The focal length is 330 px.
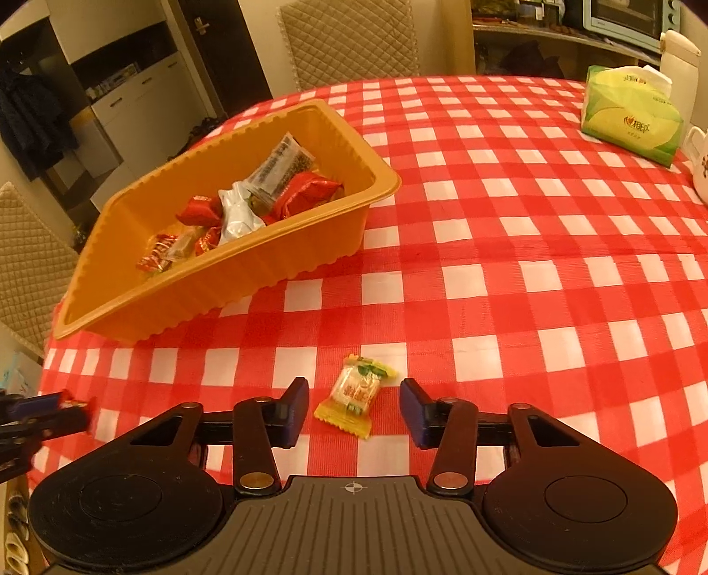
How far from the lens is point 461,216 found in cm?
24.9

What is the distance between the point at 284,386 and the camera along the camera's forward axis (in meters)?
0.197

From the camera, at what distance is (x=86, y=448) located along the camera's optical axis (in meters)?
0.195

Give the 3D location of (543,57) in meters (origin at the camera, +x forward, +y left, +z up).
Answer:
(0.804, -0.701, 0.917)

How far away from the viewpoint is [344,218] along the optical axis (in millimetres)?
201

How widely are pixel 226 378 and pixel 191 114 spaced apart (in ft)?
9.993

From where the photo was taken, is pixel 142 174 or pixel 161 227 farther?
pixel 142 174

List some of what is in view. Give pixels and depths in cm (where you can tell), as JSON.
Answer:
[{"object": "tissue box", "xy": [630, 117]}, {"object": "yellow wrapped candy", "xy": [357, 394], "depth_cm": 17.4}]

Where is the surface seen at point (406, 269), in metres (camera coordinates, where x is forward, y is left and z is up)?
(0.227, -0.037, 0.026)

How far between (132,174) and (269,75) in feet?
4.440

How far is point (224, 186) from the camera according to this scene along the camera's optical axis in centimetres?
32.9

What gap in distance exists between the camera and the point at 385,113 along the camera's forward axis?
389mm

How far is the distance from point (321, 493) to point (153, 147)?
8.841 feet

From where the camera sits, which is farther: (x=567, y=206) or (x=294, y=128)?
(x=294, y=128)

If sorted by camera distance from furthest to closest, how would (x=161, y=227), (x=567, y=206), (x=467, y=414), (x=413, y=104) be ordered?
(x=413, y=104), (x=161, y=227), (x=567, y=206), (x=467, y=414)

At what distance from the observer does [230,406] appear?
0.196 metres

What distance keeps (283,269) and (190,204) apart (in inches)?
5.67

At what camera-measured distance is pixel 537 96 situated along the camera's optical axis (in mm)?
377
